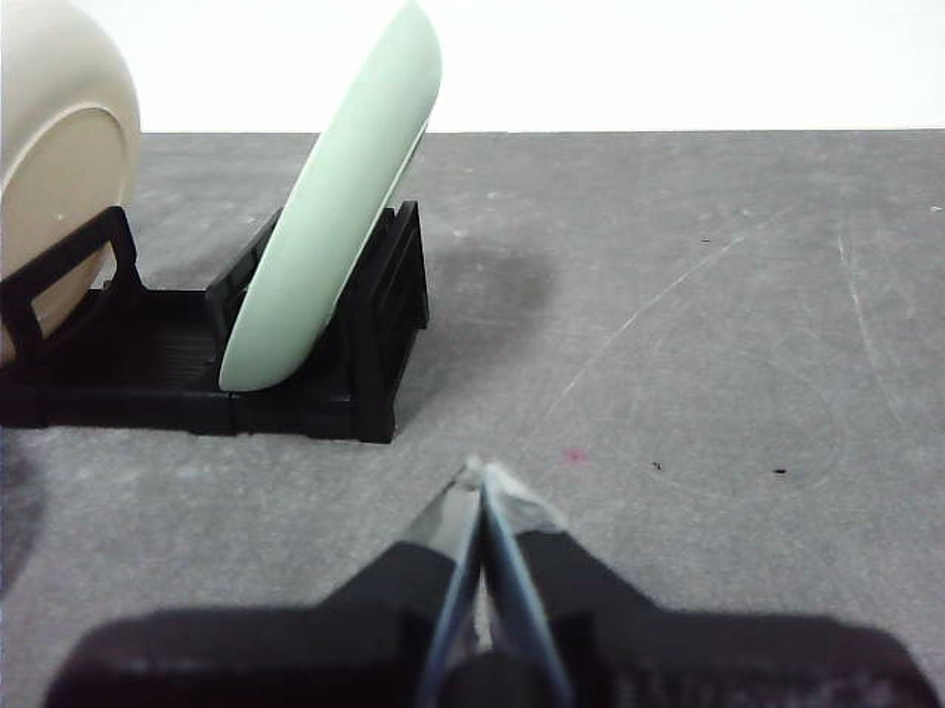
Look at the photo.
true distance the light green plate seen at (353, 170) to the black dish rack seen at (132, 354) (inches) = 9
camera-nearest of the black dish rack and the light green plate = light green plate
